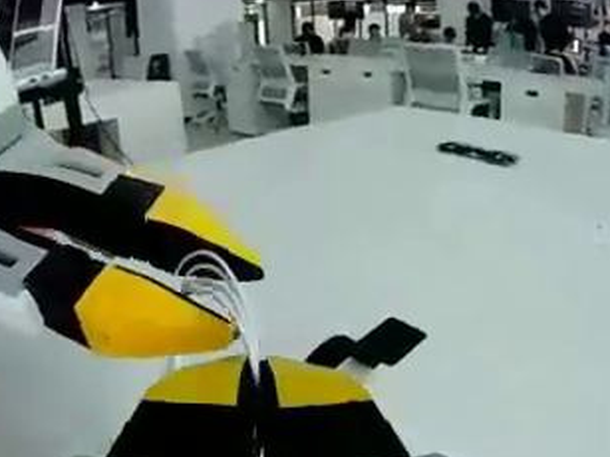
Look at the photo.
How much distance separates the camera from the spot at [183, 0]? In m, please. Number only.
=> 3.87
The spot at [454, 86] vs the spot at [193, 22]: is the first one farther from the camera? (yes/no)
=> no
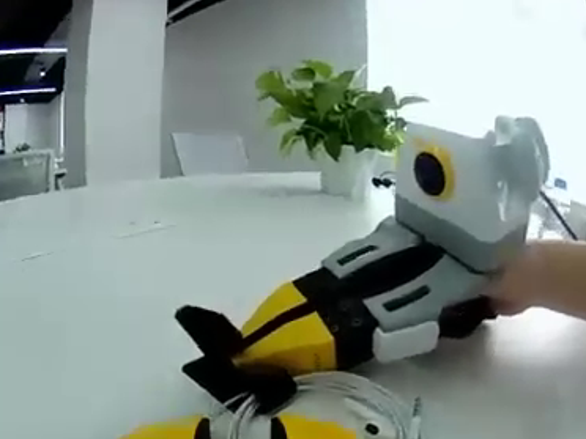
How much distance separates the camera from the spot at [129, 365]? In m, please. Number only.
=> 0.14
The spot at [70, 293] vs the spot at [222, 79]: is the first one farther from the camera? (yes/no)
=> no
